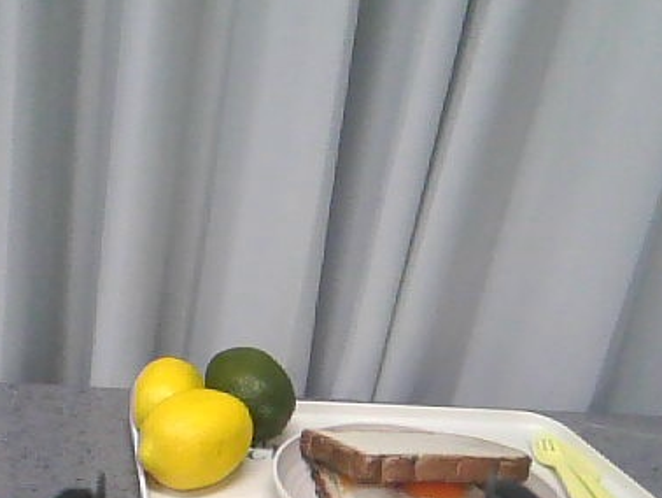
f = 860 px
> The lemon @ x=195, y=437 — how wide is it in reality?
A: 0.7 in
B: 2.8 in
C: 5.8 in
D: 1.4 in
B
> Distance of the sandwich @ x=398, y=490 from the lens?
A: 21.5 in
B: 4.9 in
C: 13.1 in
D: 8.0 in
A
